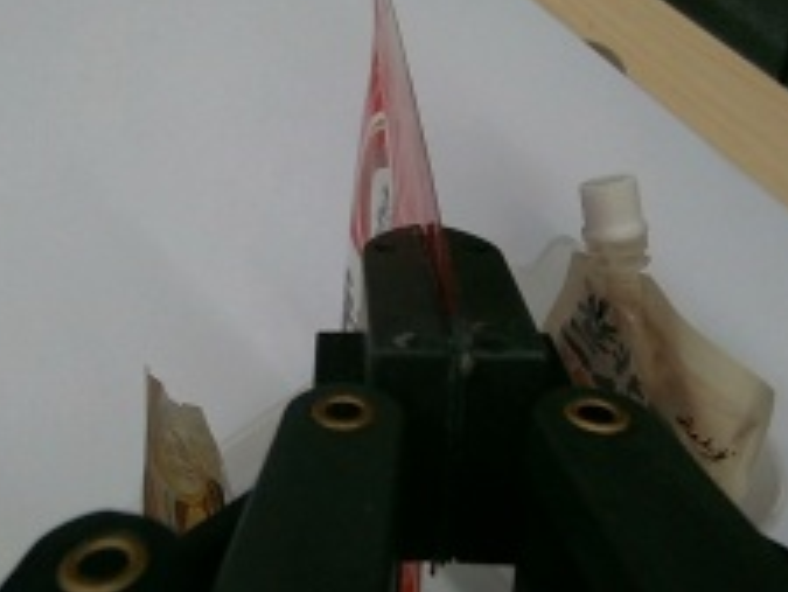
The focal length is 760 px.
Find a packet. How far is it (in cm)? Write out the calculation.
Location: (632, 345)
Edges: (585, 251), (743, 495)
Span in pixels = sqrt((743 - 585)**2 + (495 - 251)**2) = 291 px
Physical span ~ 8.3 cm
Depth = focal length * physical span / span in pixels = 760 * 8.3 / 291 = 21.7 cm
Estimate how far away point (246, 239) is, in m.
0.411
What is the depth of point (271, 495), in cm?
6.1
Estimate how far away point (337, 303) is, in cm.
39.3
